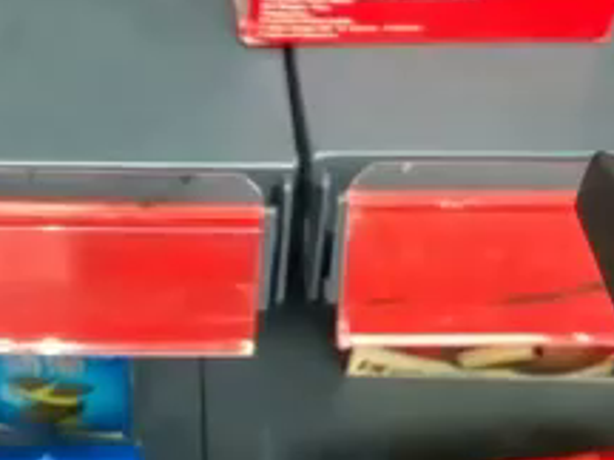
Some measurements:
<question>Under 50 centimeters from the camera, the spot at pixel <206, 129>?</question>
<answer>Yep.</answer>
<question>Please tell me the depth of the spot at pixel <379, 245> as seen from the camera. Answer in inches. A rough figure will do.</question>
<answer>Around 9 inches.</answer>
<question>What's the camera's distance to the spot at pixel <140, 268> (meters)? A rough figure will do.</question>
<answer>Around 0.22 meters.</answer>
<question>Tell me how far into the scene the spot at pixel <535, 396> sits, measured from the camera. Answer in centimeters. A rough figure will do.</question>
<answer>Around 65 centimeters.</answer>
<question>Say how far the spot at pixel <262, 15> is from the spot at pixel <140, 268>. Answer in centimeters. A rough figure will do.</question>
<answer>Around 7 centimeters.</answer>
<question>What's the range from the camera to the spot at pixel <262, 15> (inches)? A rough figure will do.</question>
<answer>Around 9 inches.</answer>
